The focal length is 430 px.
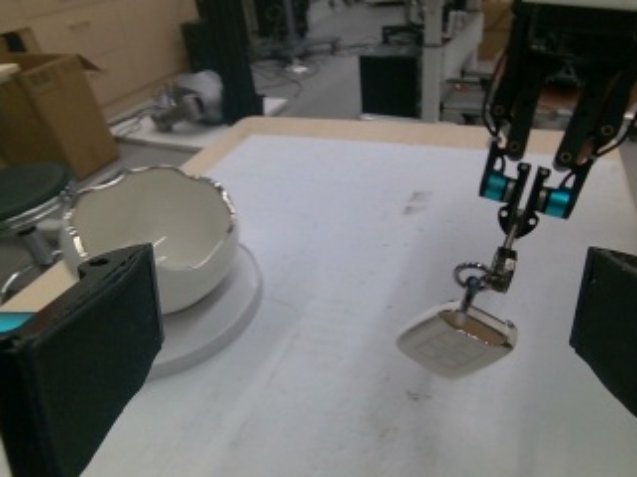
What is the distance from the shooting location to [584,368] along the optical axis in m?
0.293

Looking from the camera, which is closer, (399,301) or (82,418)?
(82,418)

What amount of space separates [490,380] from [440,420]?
0.048 meters

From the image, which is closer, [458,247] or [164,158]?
[458,247]

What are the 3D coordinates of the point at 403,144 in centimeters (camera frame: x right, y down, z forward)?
(11.9, -13.2, 60.4)

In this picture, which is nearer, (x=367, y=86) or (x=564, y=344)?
(x=564, y=344)

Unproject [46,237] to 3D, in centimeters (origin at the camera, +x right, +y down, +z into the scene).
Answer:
(-85.8, -0.3, 136.5)

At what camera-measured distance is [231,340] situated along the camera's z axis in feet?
1.136

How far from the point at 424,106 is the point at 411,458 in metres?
2.062

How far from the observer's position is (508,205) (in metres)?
0.239

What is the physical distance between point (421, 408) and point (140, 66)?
3202 mm

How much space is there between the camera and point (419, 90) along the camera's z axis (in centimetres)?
210.8

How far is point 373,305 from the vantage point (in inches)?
14.30

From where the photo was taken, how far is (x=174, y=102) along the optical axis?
250.1cm

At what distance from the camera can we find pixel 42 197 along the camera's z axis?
1038 mm

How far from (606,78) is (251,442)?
0.288 metres

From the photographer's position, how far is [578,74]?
217 millimetres

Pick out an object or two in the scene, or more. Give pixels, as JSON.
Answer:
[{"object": "tag", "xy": [456, 340]}]
